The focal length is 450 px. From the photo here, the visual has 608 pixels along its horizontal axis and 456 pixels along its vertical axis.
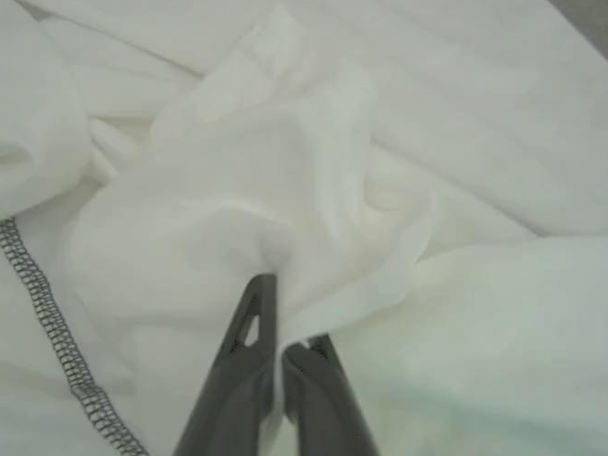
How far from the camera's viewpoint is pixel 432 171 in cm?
15.1

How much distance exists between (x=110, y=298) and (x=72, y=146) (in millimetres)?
53

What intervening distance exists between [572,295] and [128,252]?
130 millimetres

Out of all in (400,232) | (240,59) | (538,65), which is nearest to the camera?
(400,232)

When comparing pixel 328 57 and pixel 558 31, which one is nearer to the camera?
pixel 328 57

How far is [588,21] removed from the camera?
18.0 cm

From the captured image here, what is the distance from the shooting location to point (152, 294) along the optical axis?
12.5cm

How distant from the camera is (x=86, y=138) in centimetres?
14.6

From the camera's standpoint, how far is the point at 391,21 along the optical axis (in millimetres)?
175

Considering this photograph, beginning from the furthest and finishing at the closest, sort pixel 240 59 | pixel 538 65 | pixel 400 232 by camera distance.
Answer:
pixel 538 65, pixel 240 59, pixel 400 232

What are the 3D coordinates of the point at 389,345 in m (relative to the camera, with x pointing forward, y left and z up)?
(0.124, -0.023, -0.032)

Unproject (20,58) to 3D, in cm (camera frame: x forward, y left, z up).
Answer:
(14.1, 9.3, 5.6)

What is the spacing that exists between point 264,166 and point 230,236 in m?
0.022

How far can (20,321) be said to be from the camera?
5.76 inches

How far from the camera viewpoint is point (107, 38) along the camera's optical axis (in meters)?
0.163

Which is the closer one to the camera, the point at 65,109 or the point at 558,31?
the point at 65,109

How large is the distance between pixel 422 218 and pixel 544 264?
0.130 feet

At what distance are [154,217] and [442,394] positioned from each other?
0.094 metres

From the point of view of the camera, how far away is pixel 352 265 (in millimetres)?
117

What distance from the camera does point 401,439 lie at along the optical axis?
0.131 m

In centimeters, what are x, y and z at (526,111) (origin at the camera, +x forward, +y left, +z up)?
(16.3, -7.6, 4.0)

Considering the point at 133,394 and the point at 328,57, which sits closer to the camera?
the point at 133,394
